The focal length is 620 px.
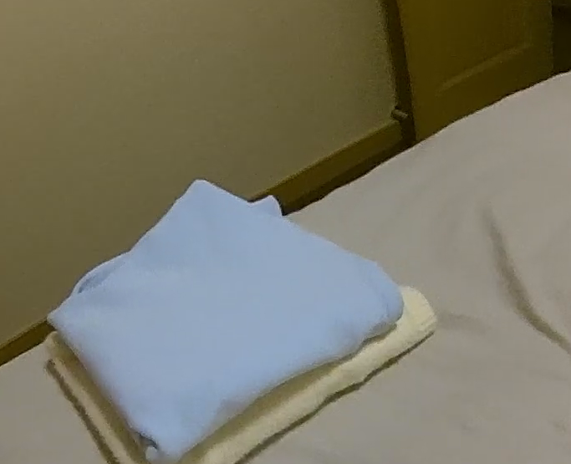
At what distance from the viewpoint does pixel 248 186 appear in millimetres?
1855

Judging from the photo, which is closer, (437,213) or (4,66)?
(437,213)

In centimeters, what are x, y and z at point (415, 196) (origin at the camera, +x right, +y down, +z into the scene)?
(15.9, -4.6, 76.0)

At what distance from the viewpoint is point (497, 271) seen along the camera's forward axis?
634 mm

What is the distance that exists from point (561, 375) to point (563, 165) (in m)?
0.340

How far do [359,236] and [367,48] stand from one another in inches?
53.86

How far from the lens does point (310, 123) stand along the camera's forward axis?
191.5 centimetres

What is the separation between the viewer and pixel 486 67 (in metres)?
2.160

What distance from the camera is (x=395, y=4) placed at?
1.896 m

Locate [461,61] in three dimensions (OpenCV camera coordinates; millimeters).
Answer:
(609, -603, 2058)

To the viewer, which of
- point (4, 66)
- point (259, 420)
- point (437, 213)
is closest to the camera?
point (259, 420)

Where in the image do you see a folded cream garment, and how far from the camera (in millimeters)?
(261,430), 512 millimeters

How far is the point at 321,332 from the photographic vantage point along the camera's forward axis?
0.522 meters

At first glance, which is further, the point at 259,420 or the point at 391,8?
the point at 391,8

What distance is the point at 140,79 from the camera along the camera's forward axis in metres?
1.517

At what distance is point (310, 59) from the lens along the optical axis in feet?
5.979

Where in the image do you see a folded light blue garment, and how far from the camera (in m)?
(223, 321), 0.525 m

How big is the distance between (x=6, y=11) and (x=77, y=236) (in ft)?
2.014

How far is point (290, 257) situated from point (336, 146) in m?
1.449
